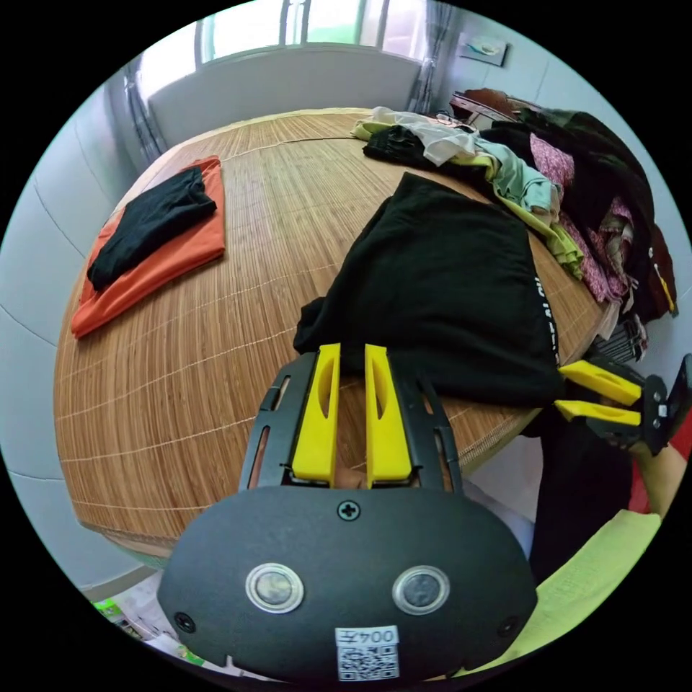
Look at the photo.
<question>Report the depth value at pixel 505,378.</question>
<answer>167 mm</answer>
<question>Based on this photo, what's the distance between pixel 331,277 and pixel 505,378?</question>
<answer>209 mm</answer>
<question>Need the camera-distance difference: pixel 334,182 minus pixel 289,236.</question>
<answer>54 mm</answer>
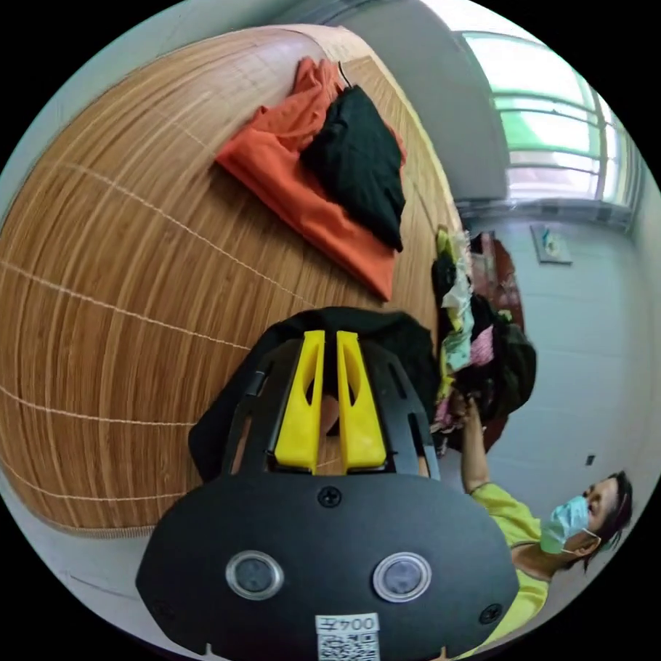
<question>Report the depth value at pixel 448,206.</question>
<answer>1049 mm</answer>
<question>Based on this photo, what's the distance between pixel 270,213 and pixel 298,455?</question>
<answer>196 mm</answer>
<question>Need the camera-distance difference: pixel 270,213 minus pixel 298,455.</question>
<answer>113 mm</answer>
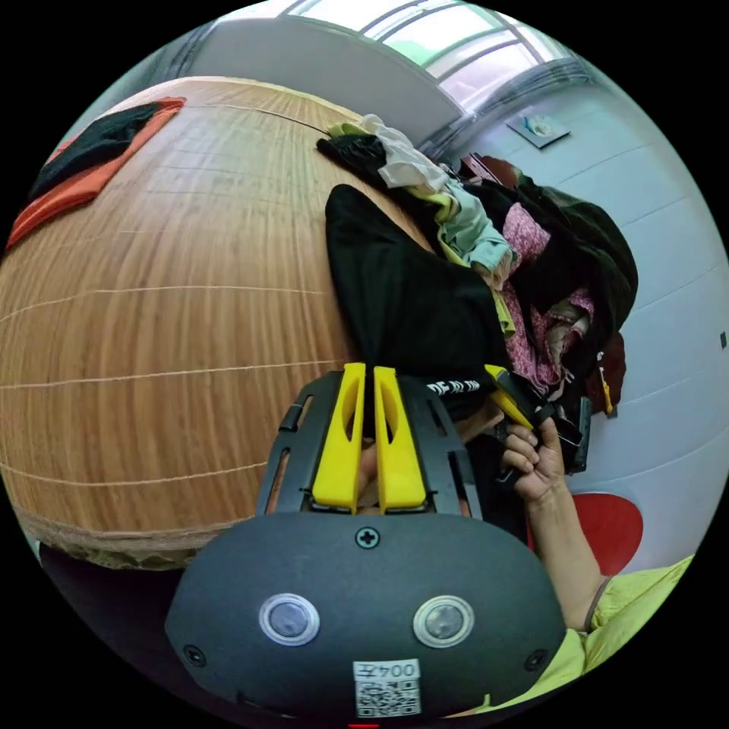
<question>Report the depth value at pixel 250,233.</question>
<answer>163 mm</answer>
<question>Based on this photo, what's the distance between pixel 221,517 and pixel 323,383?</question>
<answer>109 mm</answer>
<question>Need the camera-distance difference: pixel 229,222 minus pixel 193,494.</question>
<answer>61 mm</answer>
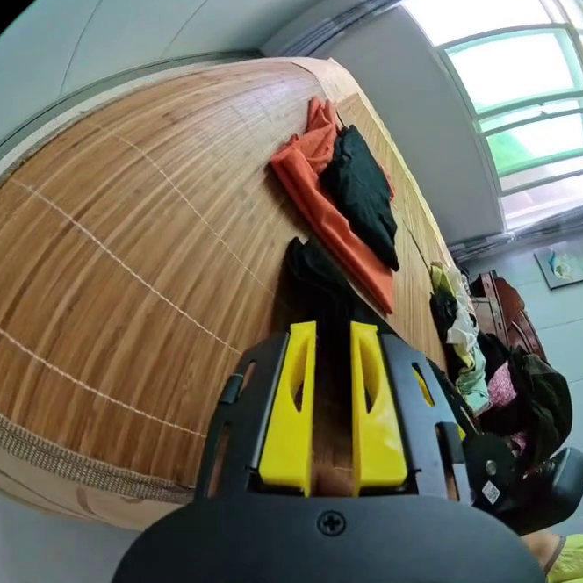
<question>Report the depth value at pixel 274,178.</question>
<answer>276 mm</answer>
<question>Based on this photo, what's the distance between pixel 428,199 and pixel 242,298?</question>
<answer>2388 mm</answer>
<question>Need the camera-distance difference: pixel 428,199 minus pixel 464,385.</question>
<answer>1291 mm</answer>
